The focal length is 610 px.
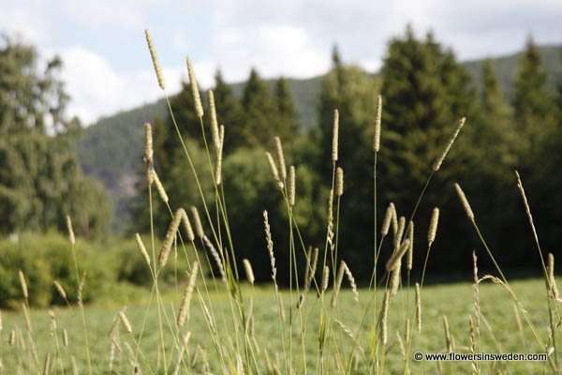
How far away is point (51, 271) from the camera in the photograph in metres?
18.7

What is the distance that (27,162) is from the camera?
24500 millimetres

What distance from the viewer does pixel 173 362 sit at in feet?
22.3

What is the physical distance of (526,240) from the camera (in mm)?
24922

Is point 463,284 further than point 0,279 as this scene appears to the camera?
Yes

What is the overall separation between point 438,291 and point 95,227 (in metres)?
22.4

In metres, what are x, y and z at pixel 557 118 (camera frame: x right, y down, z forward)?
(13.64, -3.39, 29.83)

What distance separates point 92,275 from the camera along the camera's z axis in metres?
19.4

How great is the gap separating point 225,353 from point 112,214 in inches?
1571

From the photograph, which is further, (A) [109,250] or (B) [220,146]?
(A) [109,250]

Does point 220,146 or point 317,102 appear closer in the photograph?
point 220,146

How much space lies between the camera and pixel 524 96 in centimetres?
4206

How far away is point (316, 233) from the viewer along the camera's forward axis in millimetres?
27062

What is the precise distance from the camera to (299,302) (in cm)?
162

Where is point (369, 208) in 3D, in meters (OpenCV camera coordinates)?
(3.97, 0.94, 27.12)

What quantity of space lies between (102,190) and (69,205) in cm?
797

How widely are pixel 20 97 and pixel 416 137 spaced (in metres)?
16.6

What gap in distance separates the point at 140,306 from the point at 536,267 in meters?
16.7

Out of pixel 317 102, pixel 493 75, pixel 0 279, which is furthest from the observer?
pixel 493 75

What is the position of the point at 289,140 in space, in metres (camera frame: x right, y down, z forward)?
(0.63, -3.34, 42.81)

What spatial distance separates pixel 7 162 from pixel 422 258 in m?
17.7

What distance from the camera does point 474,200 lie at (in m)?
25.1

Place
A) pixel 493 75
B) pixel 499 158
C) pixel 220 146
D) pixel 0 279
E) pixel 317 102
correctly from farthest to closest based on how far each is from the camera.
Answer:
pixel 493 75 → pixel 317 102 → pixel 499 158 → pixel 0 279 → pixel 220 146
